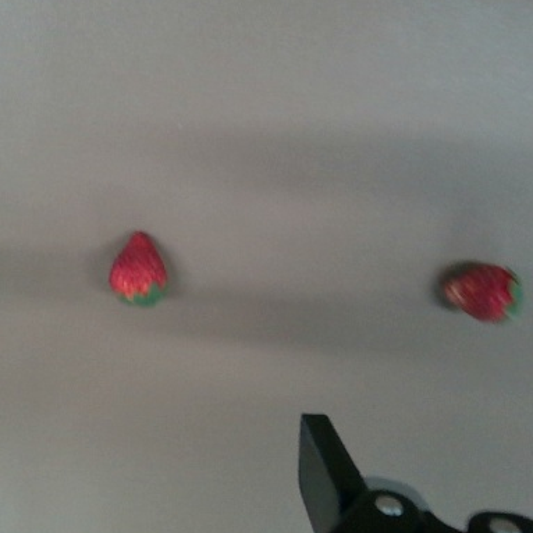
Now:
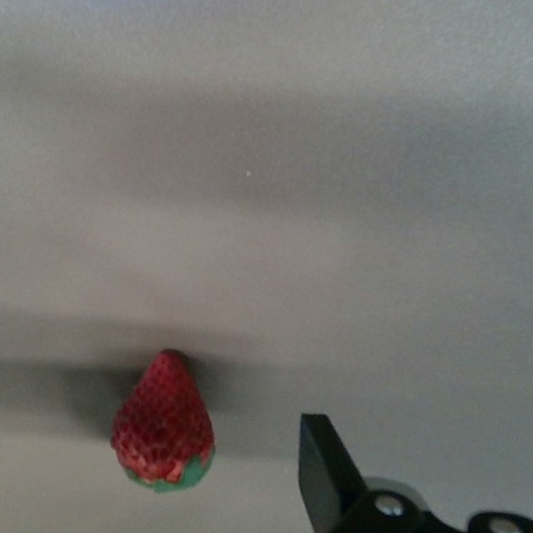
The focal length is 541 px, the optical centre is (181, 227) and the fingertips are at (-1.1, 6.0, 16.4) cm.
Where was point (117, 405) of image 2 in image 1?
[109, 268]
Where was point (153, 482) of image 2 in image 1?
[132, 296]
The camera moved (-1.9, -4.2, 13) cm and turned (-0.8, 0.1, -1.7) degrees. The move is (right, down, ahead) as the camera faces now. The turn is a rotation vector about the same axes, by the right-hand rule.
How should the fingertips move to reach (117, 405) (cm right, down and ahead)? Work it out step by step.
Match in image 1: (109, 268)
Lens distortion: small
With the camera's turn undone = (109, 268) rotated by (0.8, -0.1, 1.7) degrees = (107, 258)
Shift in y = 258 - 405 = -147 px
Pixels from centre = 258 - 227 = 31 px
Depth = (focal length · move down - pixels from centre · move ahead) / shift = (541 · (-4.2) - 31 · 13) / (-147) = (-2272.2 - 403) / (-147) = -2675.2 / (-147) = 18.2 cm
Right of the camera = (x - centre x) · depth / focal length = (117 - 181) · 18.2 / 541 = -2.2 cm
Down from the camera = (y - centre y) · depth / focal length = (405 - 227) · 18.2 / 541 = 6.0 cm
From the fingertips = (right, down, depth) - fingertips = (-2.2, 6.0, 18.2) - (-1.1, 6.0, 16.4) = (-1.1, 0.0, 1.8) cm
Between the fingers? no
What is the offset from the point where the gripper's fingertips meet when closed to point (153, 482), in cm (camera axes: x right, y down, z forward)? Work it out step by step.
Match in image 1: (132, 296)
Lens distortion: small
With the camera's turn undone = (132, 296) rotated by (0.8, -0.1, 1.7) degrees = (129, 287)
Shift in y = 287 - 482 = -195 px
Pixels from centre = 287 - 227 = 60 px
Depth = (focal length · move down - pixels from centre · move ahead) / shift = (541 · (-4.2) - 60 · 13) / (-195) = (-2272.2 - 780) / (-195) = -3052.2 / (-195) = 15.7 cm
Right of the camera = (x - centre x) · depth / focal length = (153 - 181) · 15.7 / 541 = -0.8 cm
Down from the camera = (y - centre y) · depth / focal length = (482 - 227) · 15.7 / 541 = 7.4 cm
From the fingertips = (right, down, depth) - fingertips = (-0.8, 7.4, 15.7) - (-1.1, 6.0, 16.4) = (0.3, 1.4, -0.7) cm
Between the fingers? maybe
